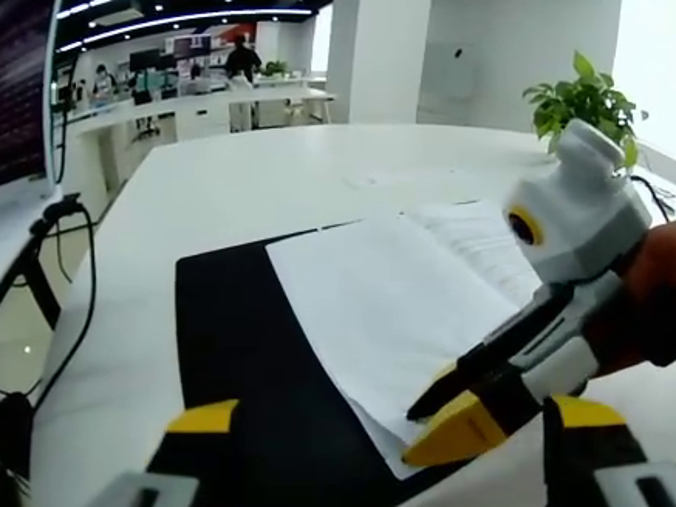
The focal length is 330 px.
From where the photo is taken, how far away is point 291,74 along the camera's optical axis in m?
5.323

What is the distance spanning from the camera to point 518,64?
2.253 metres

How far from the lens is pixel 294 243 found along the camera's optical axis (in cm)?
38.9

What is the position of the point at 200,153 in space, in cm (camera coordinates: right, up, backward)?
(-37.1, 25.8, -77.8)

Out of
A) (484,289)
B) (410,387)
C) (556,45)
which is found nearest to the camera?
(410,387)

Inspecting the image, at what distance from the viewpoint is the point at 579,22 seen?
1587 millimetres

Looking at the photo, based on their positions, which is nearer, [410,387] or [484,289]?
[410,387]

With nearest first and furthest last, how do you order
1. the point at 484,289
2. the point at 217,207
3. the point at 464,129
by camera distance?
1. the point at 484,289
2. the point at 217,207
3. the point at 464,129

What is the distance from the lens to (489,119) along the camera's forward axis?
9.001 ft

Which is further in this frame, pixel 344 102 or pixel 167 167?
pixel 344 102

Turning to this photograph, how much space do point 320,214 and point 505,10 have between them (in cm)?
325.7

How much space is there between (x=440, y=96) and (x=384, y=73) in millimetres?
923

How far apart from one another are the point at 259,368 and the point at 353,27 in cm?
297.3

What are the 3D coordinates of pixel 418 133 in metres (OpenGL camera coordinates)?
(0.258, 0.403, -1.013)

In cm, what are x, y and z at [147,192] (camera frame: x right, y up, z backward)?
(-37.9, 11.7, -55.4)

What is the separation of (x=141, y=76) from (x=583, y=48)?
595.7 centimetres

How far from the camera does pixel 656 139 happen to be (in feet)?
4.482

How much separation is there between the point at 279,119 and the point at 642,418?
5.259 metres

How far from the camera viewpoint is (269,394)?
0.213 meters

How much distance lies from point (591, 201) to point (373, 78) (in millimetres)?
2976

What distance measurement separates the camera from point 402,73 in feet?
8.892

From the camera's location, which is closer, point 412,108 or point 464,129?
point 464,129

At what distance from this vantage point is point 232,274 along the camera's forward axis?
13.24 inches
